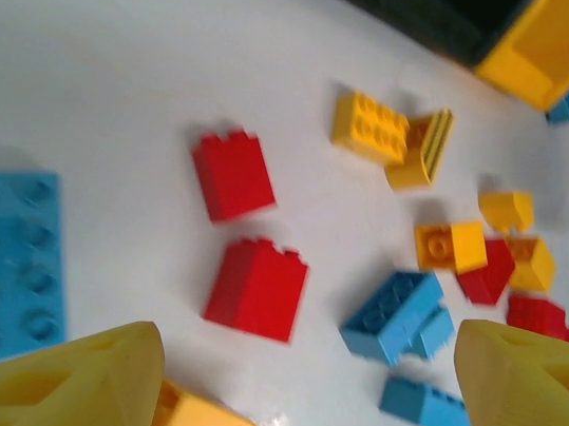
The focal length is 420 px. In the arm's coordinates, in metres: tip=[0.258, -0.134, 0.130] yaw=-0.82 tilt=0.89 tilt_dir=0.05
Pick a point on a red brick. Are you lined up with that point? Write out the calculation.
Red brick: pixel (257, 289)
Where the gripper would land if lowered vertically: (145, 307)
Error right in the image ≈ 0.038 m
Error up in the image ≈ 0.008 m
Image right, in the arm's axes = (cos(yaw), sin(yaw)) = (cos(-0.82), sin(-0.82)) = (0.682, -0.731)
Image up, in the arm's axes = (-sin(yaw), cos(yaw)) = (0.731, 0.682)
Move = error right · image right + error up · image up = 0.038 · (0.682, -0.731) + 0.008 · (0.731, 0.682) = (0.032, -0.022) m
Target = tip + move = (0.258, -0.134) + (0.032, -0.022) = (0.290, -0.156) m
Length of the move = √(0.032² + (-0.022)²) = 0.039 m
Lined up (within 0.02 m)? 0.039 ≥ 0.02, so no
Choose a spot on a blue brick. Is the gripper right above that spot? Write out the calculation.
Blue brick: pixel (392, 315)
Where the gripper would land if lowered vertically: (145, 307)
Error right in the image ≈ 0.135 m
Error up in the image ≈ -0.011 m
Image right, in the arm's axes = (cos(yaw), sin(yaw)) = (cos(-0.82), sin(-0.82)) = (0.682, -0.731)
Image up, in the arm's axes = (-sin(yaw), cos(yaw)) = (0.731, 0.682)
Move = error right · image right + error up · image up = 0.135 · (0.682, -0.731) + (-0.011) · (0.731, 0.682) = (0.084, -0.106) m
Target = tip + move = (0.258, -0.134) + (0.084, -0.106) = (0.342, -0.240) m
Length of the move = √(0.084² + (-0.106)²) = 0.135 m
Lined up (within 0.02 m)? 0.135 ≥ 0.02, so no
